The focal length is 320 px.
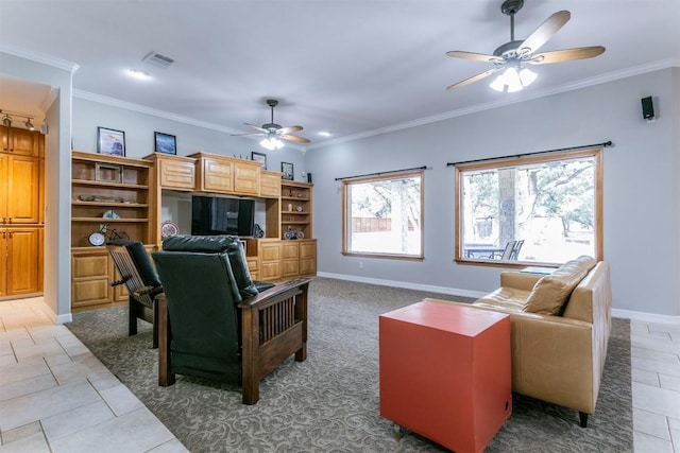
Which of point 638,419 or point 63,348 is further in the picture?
point 63,348

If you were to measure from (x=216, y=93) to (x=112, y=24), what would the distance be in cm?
161

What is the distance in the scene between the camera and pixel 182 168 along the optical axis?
513cm

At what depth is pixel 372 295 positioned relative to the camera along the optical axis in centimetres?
517

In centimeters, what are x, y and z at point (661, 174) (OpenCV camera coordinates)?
(368, -60, 371)

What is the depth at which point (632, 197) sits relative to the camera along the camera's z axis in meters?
3.88

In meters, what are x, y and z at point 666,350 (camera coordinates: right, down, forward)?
(2.89, 1.10, 2.87)

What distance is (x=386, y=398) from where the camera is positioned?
170 centimetres

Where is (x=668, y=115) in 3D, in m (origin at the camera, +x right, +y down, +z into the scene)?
(3.73, -1.27, 3.68)

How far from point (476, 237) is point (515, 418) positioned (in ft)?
12.0

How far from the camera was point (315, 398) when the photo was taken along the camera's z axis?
2102 mm

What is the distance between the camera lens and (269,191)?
6383 mm

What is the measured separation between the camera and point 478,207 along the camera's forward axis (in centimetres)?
516

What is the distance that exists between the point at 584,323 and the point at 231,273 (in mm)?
1970

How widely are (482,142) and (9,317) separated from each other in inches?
267

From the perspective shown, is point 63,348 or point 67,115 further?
point 67,115

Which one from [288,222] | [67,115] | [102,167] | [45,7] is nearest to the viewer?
[45,7]

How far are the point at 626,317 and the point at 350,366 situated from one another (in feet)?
11.8

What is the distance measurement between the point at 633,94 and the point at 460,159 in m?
2.13

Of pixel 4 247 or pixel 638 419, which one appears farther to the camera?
pixel 4 247

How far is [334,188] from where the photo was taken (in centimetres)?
702

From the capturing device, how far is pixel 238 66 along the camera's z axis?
12.4 ft

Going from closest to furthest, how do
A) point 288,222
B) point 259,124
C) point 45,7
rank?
point 45,7, point 259,124, point 288,222
